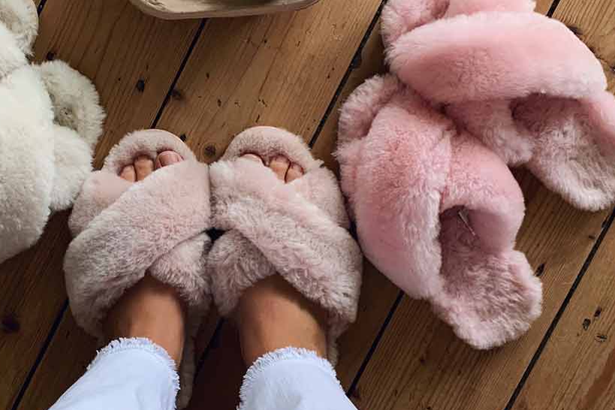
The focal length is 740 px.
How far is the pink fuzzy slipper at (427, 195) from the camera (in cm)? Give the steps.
Edge pixels: (338, 131), (542, 299)
True size parallel to the image plane ≈ 26.1 cm
Size in the image = √((542 − 338)² + (299 − 131)²) = 264 px
Distance = focal length × true size / size in the image = 740 × 26.1 / 264 = 73.2 cm
